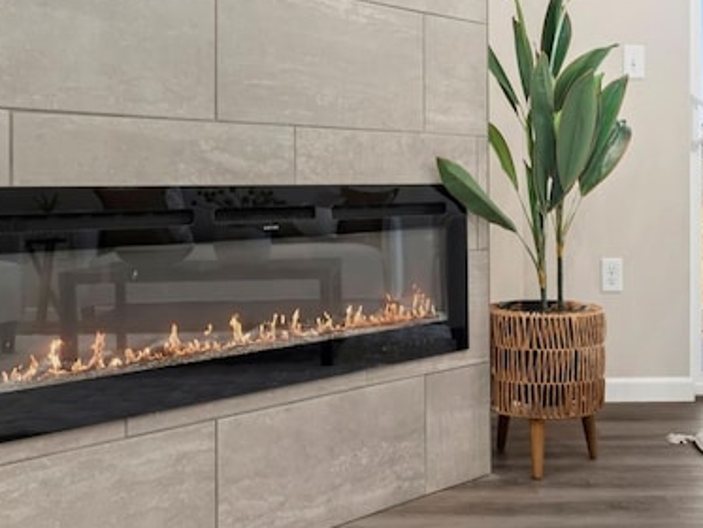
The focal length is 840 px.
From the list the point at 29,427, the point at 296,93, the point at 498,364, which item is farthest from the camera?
the point at 498,364

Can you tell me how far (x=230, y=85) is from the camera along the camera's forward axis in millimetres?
1762

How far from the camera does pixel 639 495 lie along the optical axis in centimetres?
206

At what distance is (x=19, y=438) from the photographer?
1524 millimetres

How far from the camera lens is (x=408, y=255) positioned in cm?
214

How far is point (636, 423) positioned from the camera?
272 cm

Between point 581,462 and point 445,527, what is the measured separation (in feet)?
1.91

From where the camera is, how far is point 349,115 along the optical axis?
1962mm

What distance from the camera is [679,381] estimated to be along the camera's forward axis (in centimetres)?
302

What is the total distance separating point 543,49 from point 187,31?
105 cm

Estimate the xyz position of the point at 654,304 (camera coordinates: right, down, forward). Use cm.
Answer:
(112, 15, 302)

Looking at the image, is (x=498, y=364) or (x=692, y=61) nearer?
(x=498, y=364)

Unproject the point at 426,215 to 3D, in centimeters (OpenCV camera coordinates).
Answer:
(19, -12, 214)

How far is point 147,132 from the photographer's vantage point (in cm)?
165

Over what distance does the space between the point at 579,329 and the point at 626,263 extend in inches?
37.0

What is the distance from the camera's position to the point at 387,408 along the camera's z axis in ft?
6.76

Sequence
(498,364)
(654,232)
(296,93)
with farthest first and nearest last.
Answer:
(654,232)
(498,364)
(296,93)

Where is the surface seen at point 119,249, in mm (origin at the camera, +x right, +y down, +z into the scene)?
(-439, -29, 1660)

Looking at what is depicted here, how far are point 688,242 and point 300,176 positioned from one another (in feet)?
5.78

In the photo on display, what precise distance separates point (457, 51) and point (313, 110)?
50 cm

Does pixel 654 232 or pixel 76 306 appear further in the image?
pixel 654 232

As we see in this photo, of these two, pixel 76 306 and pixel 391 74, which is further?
pixel 391 74

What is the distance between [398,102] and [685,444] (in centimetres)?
136
